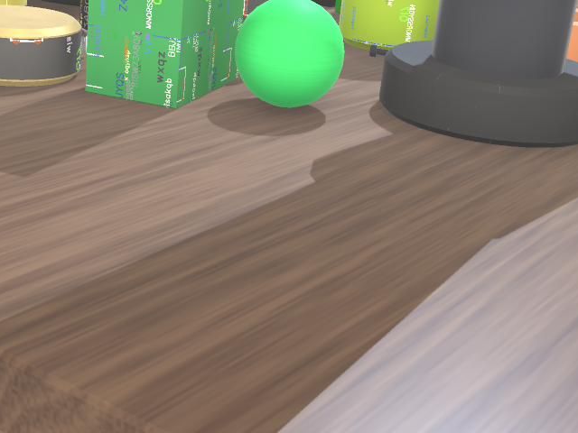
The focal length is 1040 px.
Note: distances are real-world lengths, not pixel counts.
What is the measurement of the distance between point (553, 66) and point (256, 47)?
180 mm

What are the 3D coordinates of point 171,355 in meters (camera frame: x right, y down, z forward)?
(-0.038, 0.045, 0.332)

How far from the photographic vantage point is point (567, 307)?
401mm

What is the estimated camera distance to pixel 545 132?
23.83 inches

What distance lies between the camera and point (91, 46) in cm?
61.7

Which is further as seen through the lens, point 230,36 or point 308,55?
point 230,36

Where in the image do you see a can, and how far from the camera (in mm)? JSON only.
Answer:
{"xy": [11, 45], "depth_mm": 611}

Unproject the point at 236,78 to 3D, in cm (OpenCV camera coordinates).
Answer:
(-3.5, -9.3, 69.6)

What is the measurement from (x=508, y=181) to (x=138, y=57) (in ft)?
0.74

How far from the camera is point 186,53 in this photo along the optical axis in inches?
23.96

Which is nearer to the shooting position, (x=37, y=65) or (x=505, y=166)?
(x=505, y=166)

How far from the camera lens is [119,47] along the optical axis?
61.1 cm

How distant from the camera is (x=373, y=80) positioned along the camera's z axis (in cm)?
73.6

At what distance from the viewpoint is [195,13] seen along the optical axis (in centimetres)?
60.9

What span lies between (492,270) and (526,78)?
8.94 inches

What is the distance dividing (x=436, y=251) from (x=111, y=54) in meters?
0.27

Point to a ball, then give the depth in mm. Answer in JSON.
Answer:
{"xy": [289, 52], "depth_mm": 601}

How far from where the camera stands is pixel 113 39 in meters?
0.61
